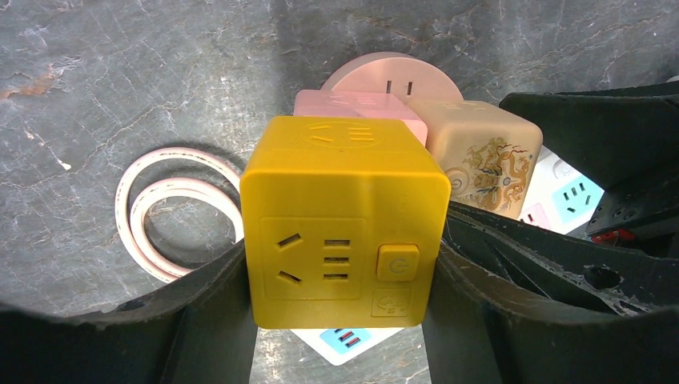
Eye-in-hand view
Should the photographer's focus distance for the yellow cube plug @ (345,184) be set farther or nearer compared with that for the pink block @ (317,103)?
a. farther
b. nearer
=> b
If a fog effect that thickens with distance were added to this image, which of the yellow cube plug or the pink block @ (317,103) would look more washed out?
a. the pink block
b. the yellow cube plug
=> a
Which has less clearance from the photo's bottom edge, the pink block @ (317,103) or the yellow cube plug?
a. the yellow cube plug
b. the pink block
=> a
